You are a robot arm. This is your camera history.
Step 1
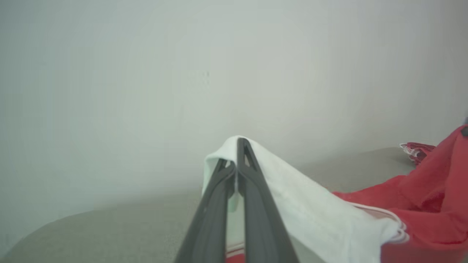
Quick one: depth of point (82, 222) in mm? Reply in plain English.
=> The z-distance from the camera to point (82, 222) is 309 mm.
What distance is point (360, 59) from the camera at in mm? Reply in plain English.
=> Along the camera's viewing axis, point (360, 59) is 586 mm out.
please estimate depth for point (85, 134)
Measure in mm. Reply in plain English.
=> From the viewpoint of this photo, point (85, 134) is 438 mm away.
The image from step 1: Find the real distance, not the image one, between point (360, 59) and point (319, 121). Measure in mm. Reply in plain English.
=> A straight line from point (360, 59) to point (319, 121) would be 245 mm long.
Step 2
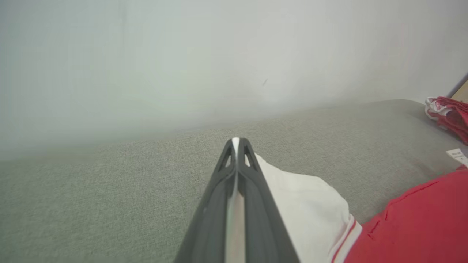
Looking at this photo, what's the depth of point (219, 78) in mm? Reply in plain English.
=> Point (219, 78) sits 378 mm from the camera.
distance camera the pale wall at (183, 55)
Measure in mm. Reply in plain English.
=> Relative to the camera, the pale wall at (183, 55) sits at a depth of 323 mm.
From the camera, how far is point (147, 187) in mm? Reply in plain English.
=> From the lens, point (147, 187) is about 195 mm away.
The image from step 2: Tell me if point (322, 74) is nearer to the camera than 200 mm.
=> no
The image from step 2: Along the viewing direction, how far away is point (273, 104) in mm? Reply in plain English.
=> Point (273, 104) lies at roughly 479 mm from the camera.
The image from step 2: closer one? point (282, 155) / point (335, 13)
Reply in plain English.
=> Measured from the camera, the closer of point (282, 155) and point (335, 13) is point (282, 155).
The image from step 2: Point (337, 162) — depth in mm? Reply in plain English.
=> The camera is separated from point (337, 162) by 275 mm.
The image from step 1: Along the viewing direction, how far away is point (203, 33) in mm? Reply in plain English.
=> Seen from the camera, point (203, 33) lies at a depth of 435 mm.
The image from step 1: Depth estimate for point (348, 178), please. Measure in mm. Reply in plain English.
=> In camera coordinates, point (348, 178) has a depth of 420 mm.
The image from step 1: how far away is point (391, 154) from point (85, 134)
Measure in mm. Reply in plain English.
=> Measured in 3D, the distance from point (85, 134) to point (391, 154) is 889 mm.
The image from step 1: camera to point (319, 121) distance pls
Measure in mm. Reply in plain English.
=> The range from the camera to point (319, 121) is 627 mm.
